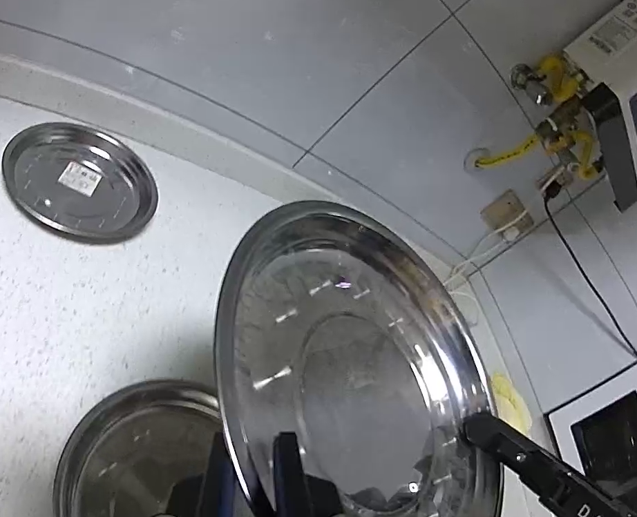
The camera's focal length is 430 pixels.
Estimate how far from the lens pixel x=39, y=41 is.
35.5 centimeters
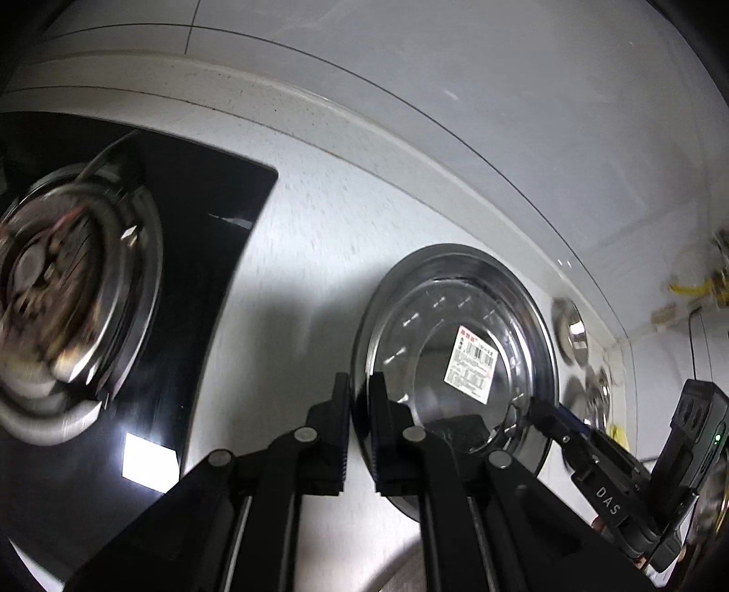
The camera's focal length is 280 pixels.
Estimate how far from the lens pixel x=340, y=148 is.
25.5 centimeters
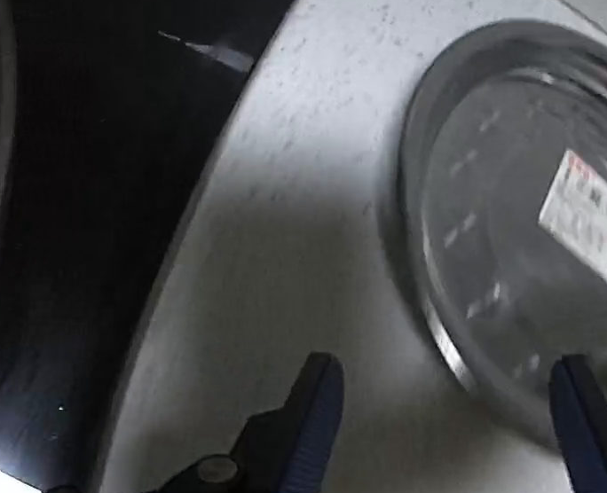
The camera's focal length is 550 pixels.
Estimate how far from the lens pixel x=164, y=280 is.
13.8 centimeters
